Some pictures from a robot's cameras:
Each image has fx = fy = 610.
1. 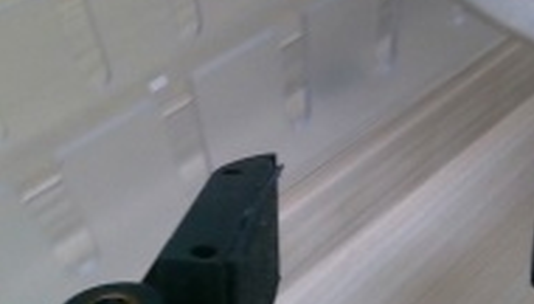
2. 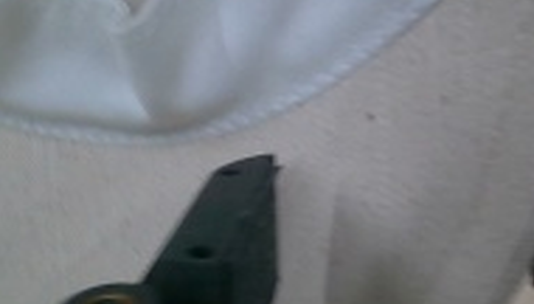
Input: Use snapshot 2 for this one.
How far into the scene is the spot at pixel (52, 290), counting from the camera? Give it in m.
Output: 0.162 m
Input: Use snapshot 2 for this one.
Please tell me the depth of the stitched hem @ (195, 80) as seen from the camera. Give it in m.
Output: 0.161 m
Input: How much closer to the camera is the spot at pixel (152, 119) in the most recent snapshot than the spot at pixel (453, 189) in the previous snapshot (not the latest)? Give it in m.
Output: 0.048 m
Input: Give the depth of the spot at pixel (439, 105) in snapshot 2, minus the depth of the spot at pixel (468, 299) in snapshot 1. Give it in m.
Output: -0.083 m
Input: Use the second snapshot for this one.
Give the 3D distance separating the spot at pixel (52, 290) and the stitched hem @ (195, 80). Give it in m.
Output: 0.064 m
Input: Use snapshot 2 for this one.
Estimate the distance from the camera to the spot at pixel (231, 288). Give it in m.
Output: 0.078 m
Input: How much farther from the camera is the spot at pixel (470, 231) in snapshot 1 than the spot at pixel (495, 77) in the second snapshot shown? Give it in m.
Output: 0.106 m
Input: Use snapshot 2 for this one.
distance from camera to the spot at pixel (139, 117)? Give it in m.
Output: 0.166 m
